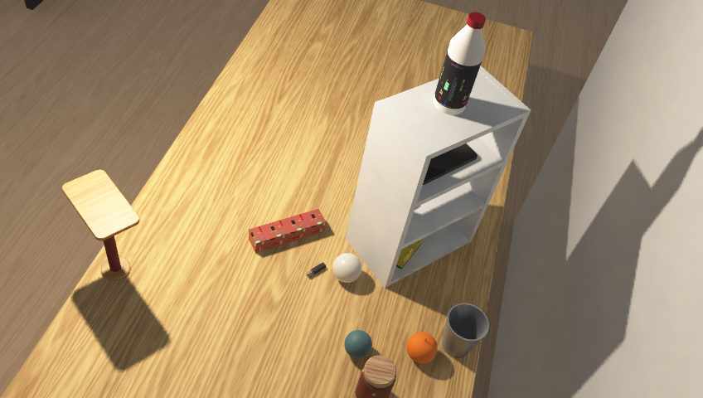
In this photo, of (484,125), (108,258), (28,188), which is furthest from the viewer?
(28,188)

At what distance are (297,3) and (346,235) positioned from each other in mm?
944

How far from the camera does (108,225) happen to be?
1.232m

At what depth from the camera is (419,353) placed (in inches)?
53.04

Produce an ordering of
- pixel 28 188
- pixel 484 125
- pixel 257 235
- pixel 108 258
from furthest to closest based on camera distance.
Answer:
pixel 28 188, pixel 257 235, pixel 108 258, pixel 484 125

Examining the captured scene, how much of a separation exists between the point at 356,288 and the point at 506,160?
428mm

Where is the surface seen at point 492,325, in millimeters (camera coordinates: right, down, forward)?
(539, 483, 2555)

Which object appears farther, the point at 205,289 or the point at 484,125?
the point at 205,289

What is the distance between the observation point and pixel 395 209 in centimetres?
132.9

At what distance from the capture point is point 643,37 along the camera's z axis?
5.828 feet

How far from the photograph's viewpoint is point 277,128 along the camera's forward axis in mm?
1772

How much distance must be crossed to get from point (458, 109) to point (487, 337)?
148.2 centimetres

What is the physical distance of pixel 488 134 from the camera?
1.397 meters

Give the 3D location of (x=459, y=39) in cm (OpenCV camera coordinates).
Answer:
(18.6, -27.4, 114.8)

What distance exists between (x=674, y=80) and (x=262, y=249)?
0.973 meters

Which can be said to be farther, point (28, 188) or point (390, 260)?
point (28, 188)

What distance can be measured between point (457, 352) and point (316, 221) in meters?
0.430

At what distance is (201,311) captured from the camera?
139.5 centimetres

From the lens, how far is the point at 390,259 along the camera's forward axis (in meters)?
1.423

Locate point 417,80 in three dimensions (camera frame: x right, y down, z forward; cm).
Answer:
(19.5, -35.2, 198.4)

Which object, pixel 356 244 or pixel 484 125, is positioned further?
pixel 356 244

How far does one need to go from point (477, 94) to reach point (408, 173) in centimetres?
21.9

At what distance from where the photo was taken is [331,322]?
141.9cm
